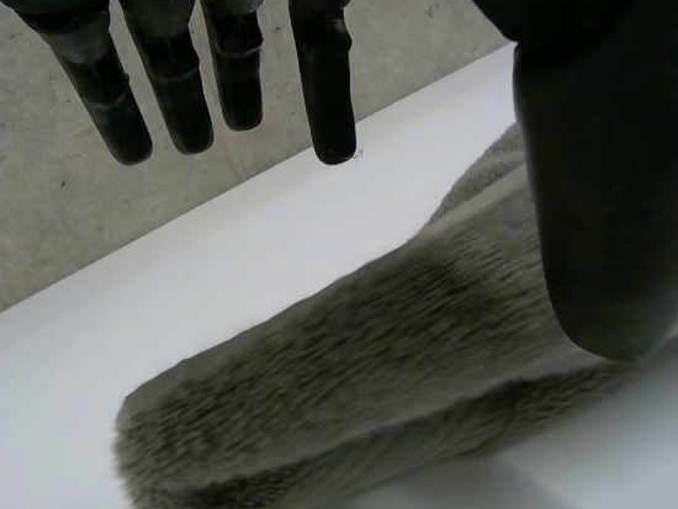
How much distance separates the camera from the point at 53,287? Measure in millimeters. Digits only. 557
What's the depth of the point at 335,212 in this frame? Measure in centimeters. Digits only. 49.7
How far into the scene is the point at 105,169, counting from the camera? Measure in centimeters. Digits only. 59.1
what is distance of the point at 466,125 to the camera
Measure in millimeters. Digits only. 595
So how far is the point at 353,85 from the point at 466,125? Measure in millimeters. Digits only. 230
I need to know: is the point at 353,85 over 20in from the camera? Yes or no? yes
